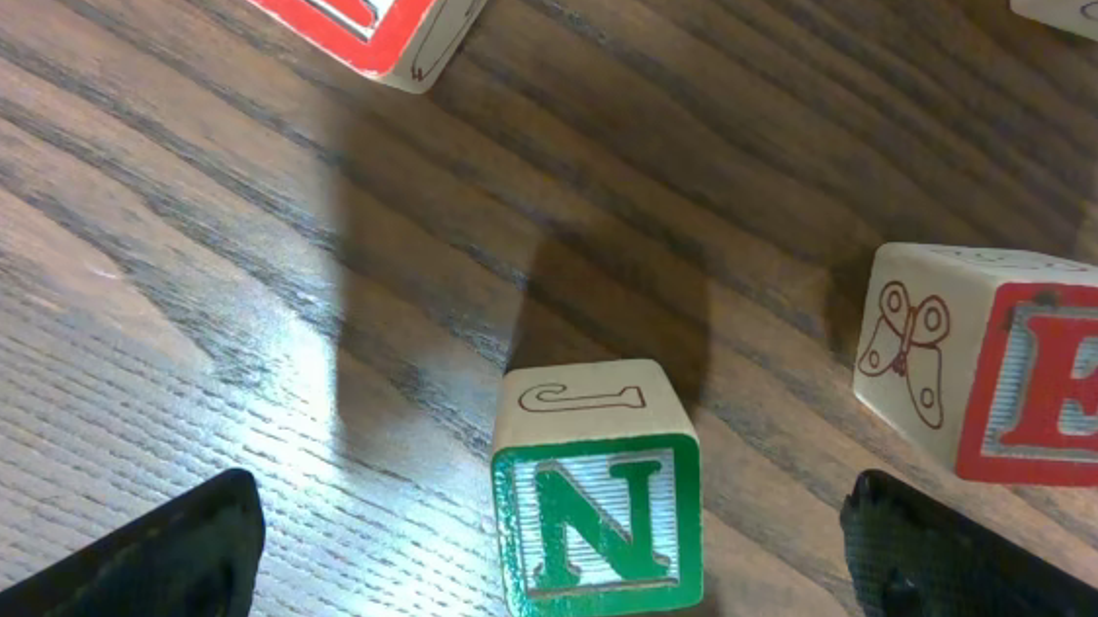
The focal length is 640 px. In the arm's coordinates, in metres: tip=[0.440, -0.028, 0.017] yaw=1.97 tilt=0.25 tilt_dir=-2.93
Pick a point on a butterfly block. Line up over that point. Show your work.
Butterfly block: pixel (1009, 354)
Where the gripper would land: (542, 507)
Error right in the image ≈ 0.064 m
Error up in the image ≈ 0.026 m
Image right, in the arm's axes = (cos(yaw), sin(yaw)) = (cos(1.97), sin(1.97)) = (-0.389, 0.921)
Image up, in the arm's axes = (-sin(yaw), cos(yaw)) = (-0.921, -0.389)
Move = error right × image right + error up × image up = 0.064 × (-0.389, 0.921) + 0.026 × (-0.921, -0.389) = (-0.049, 0.049) m
Target = tip + move = (0.440, -0.028) + (-0.049, 0.049) = (0.391, 0.021) m
Length of the move = √((-0.049)² + 0.049²) = 0.069 m
Already lined up (within 0.02 m)? 0.069 ≥ 0.02, so no
